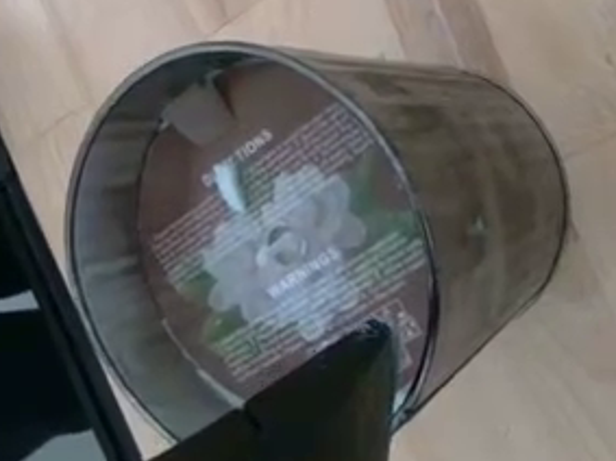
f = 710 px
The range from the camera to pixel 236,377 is 14.8 cm.
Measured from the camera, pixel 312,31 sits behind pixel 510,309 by 6.2 cm.
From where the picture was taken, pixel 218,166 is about 13.9 cm away.
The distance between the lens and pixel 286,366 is 14.3 cm.
